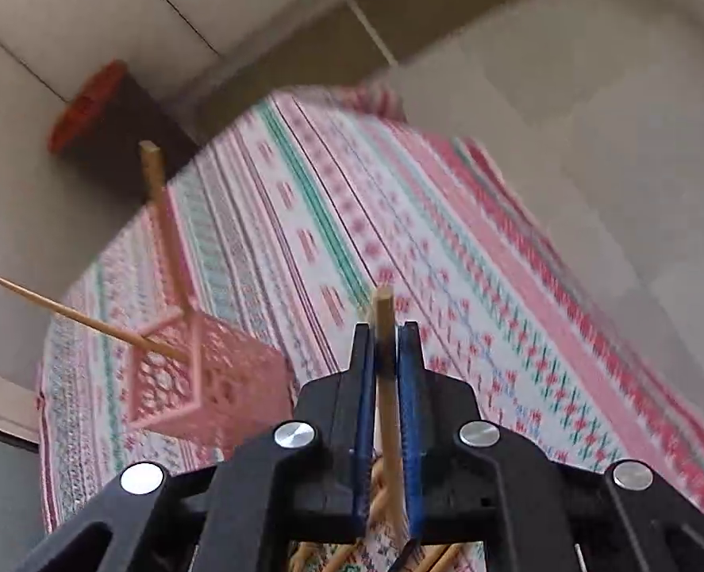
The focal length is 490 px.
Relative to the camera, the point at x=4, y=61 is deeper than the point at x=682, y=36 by 310 mm.
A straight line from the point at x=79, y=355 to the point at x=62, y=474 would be 155 mm long.
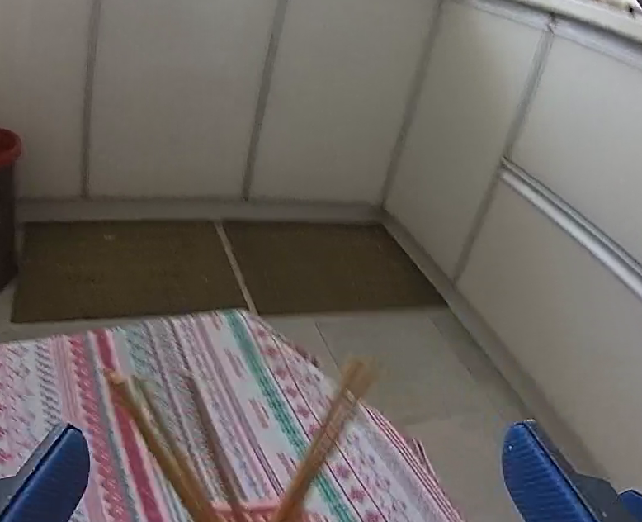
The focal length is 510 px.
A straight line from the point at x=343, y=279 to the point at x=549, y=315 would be 519 mm long.
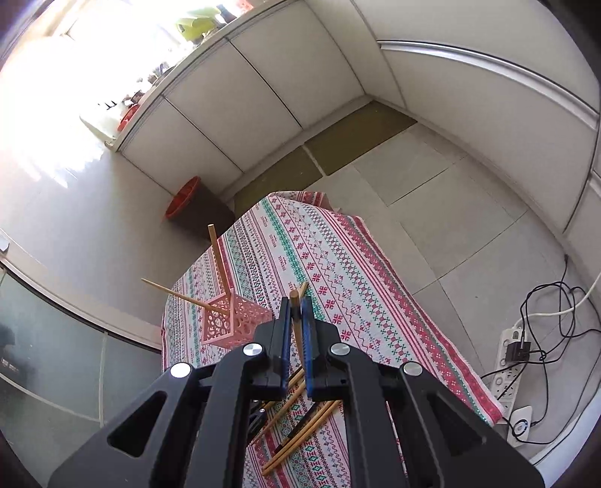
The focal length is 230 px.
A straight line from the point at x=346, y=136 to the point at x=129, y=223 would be 1087 mm long.
